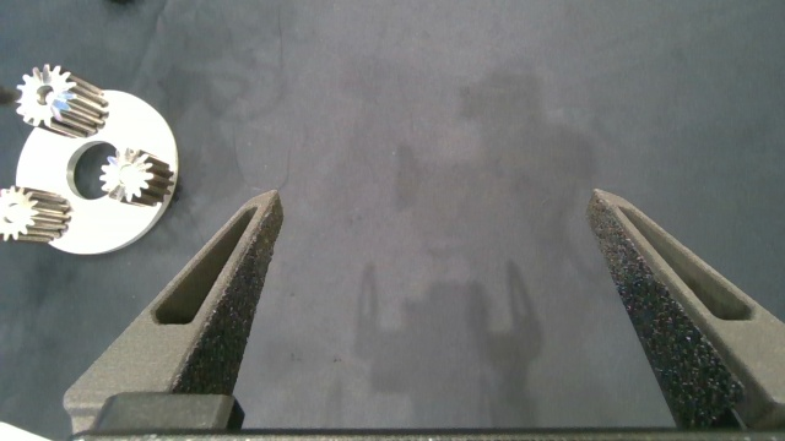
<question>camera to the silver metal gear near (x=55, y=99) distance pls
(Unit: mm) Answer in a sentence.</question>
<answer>The picture puts the silver metal gear near (x=55, y=99) at a depth of 297mm.</answer>
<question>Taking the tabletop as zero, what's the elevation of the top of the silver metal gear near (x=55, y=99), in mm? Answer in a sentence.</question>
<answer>The top of the silver metal gear near (x=55, y=99) is 45mm above the tabletop.</answer>
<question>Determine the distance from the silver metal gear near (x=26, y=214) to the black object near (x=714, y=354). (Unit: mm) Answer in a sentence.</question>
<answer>The direct distance between the silver metal gear near (x=26, y=214) and the black object near (x=714, y=354) works out to 403mm.</answer>
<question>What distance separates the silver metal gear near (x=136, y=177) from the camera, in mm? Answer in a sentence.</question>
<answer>Seen from the camera, the silver metal gear near (x=136, y=177) lies at a depth of 291mm.</answer>
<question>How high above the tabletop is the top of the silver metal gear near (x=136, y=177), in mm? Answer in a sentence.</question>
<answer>Measured up from the tabletop, the highest point of the silver metal gear near (x=136, y=177) is at 36mm.</answer>
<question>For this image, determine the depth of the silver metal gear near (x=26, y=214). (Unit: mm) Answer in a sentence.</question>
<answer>The scene depth at the silver metal gear near (x=26, y=214) is 295mm.</answer>
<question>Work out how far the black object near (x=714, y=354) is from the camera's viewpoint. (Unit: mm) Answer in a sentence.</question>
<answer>From the lens, the black object near (x=714, y=354) is about 72mm away.</answer>
